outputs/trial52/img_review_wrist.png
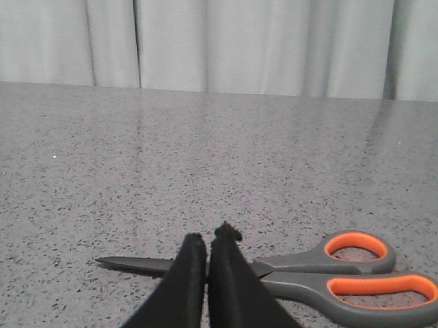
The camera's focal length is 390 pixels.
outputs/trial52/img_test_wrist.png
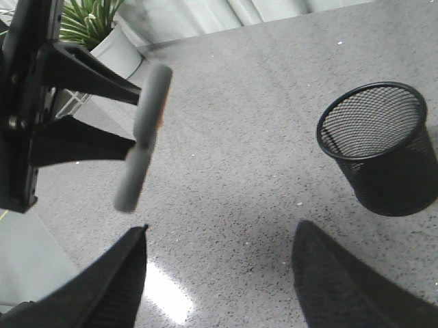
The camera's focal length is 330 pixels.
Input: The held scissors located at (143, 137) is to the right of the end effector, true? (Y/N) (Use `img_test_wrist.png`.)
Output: N
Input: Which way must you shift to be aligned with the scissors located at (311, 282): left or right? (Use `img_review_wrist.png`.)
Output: right
